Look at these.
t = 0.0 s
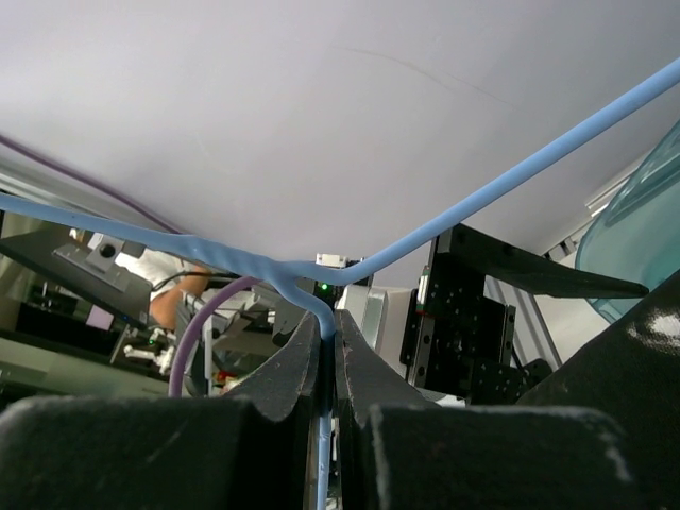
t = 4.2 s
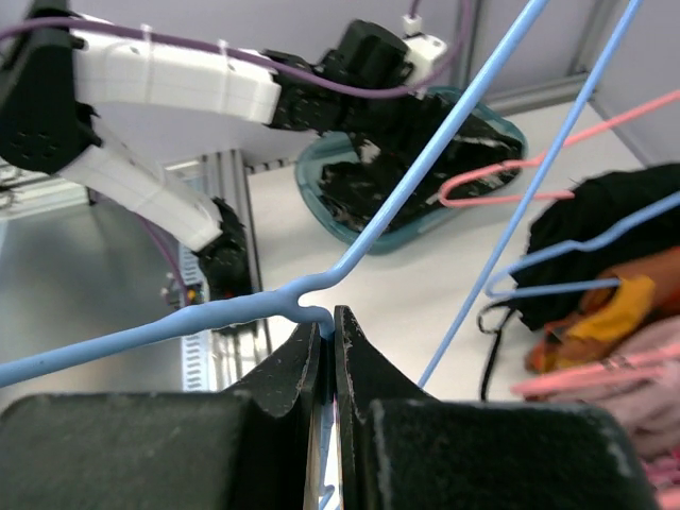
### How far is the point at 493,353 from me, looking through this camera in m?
0.572

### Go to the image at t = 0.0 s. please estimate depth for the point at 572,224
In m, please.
0.652

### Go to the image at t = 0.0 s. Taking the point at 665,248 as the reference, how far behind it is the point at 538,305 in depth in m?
0.127

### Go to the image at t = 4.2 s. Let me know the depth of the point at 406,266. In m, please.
0.670

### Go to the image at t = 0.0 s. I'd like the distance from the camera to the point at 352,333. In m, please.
0.115

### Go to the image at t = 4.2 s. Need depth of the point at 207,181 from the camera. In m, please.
0.810

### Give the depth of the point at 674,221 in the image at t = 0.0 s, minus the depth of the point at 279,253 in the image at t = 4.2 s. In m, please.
-0.202

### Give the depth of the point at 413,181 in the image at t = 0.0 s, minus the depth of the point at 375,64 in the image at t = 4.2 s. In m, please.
0.170

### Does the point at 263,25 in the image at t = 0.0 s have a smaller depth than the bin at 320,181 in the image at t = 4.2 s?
yes

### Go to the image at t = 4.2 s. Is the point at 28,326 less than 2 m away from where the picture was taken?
yes

